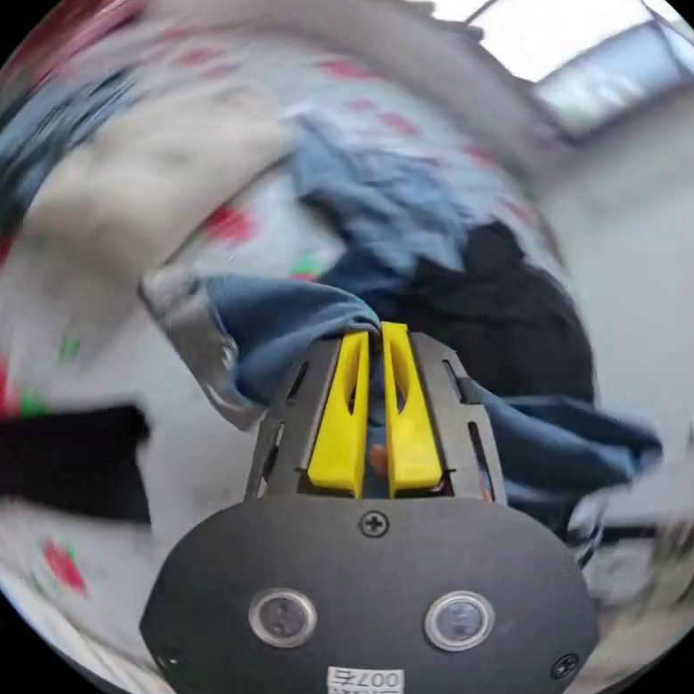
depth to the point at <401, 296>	0.36 m
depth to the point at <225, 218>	0.27 m
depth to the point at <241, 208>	0.28 m
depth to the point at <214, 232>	0.26 m
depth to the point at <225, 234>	0.27 m
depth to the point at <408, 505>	0.05 m
